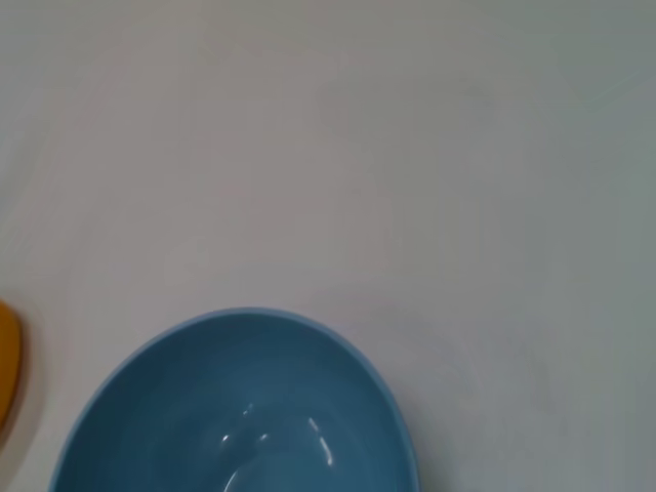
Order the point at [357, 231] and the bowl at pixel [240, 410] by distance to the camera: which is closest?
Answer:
The bowl at pixel [240, 410]
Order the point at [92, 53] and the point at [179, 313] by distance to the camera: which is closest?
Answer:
The point at [179, 313]
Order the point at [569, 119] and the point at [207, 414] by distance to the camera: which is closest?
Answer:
The point at [207, 414]
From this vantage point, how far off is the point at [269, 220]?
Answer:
0.355 m
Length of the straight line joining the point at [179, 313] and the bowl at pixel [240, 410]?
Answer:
0.085 m
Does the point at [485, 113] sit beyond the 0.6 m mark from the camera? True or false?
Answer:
False
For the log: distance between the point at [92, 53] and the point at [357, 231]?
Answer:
0.267 m
